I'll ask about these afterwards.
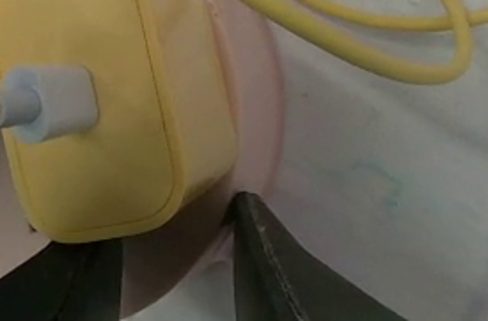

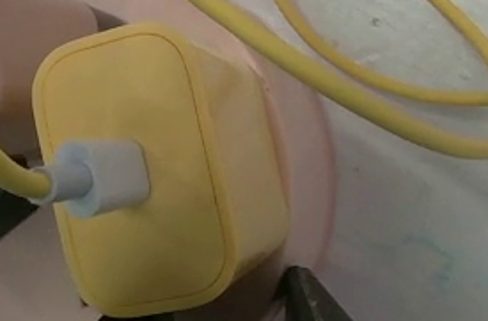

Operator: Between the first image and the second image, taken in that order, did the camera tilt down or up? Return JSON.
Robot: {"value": "up"}
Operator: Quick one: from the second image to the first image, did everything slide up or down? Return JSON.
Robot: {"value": "up"}
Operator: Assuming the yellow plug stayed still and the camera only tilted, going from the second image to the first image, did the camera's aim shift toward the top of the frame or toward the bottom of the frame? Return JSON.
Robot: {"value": "toward the bottom of the frame"}
